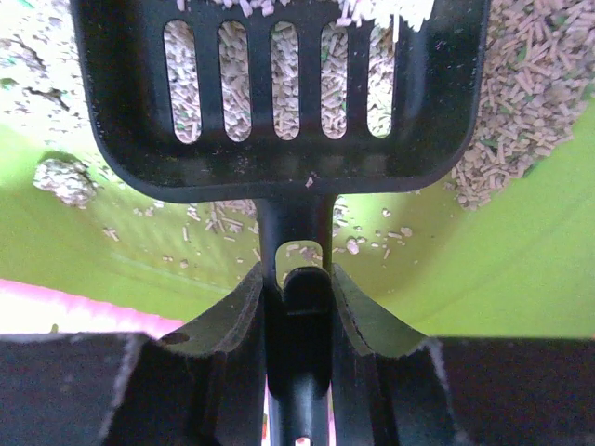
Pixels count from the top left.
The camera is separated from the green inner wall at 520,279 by 0.153 m.
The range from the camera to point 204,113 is 0.122 m.
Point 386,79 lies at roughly 0.149 m from the camera.
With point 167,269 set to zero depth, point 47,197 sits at -0.044 m.
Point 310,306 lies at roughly 0.117 m from the camera.
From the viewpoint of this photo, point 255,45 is 0.116 m away.
